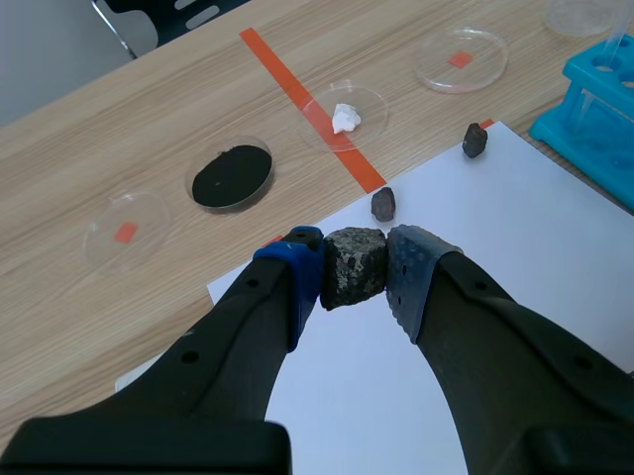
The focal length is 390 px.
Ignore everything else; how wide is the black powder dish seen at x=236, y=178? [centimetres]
About 8.1 cm across.
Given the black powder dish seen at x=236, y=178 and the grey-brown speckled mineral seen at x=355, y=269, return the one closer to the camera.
I'd say the grey-brown speckled mineral.
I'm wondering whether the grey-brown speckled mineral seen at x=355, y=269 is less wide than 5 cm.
yep
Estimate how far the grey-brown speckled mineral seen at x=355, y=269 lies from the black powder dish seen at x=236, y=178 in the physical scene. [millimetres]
It's about 263 mm.
